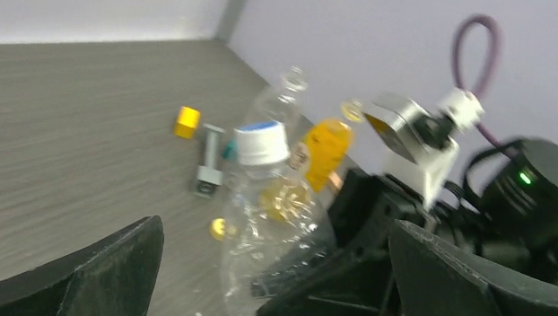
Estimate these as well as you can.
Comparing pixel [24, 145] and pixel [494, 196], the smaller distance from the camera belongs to pixel [494, 196].
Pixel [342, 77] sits 0.838 m from the camera.
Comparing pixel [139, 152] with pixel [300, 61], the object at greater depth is pixel [300, 61].
